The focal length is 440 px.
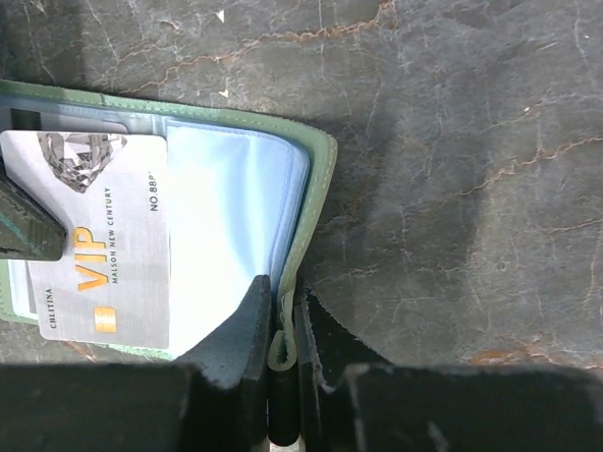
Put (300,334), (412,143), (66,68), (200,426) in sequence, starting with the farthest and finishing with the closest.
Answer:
1. (66,68)
2. (412,143)
3. (300,334)
4. (200,426)

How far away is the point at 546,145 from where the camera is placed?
0.412ft

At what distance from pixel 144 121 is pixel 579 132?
13.5 cm

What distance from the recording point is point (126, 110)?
0.154 metres

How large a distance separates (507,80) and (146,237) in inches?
5.04

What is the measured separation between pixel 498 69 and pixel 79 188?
142 millimetres

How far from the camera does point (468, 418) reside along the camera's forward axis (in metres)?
0.032

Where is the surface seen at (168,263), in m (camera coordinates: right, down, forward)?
(-0.050, 0.014, 0.162)

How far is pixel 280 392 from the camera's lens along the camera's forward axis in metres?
0.101

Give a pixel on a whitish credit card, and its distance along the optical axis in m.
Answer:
[103,243], 0.163 m

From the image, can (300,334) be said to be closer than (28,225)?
Yes

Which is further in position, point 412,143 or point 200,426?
point 412,143

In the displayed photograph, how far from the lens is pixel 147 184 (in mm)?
155

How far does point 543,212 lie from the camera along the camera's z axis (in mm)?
130

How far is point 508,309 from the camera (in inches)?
5.50

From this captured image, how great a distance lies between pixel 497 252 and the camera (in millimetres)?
136

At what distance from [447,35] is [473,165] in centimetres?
3.8

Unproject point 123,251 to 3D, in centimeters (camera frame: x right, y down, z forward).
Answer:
(-6.7, 1.0, 16.3)
